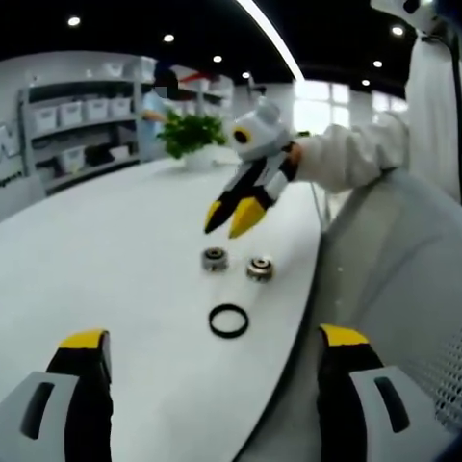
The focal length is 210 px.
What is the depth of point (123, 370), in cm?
16.4
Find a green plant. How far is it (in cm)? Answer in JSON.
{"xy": [187, 134], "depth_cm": 84.7}
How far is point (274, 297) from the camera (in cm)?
25.2
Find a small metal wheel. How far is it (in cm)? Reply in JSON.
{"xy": [215, 259], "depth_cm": 30.4}
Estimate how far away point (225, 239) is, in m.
0.389
